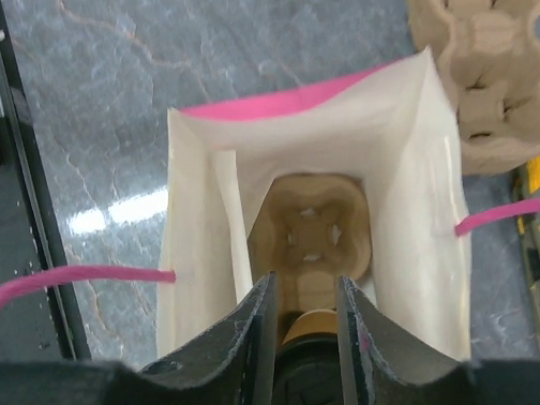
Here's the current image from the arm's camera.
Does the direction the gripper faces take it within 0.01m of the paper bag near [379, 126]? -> No.
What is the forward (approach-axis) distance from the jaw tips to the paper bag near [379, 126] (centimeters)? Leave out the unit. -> 9.1
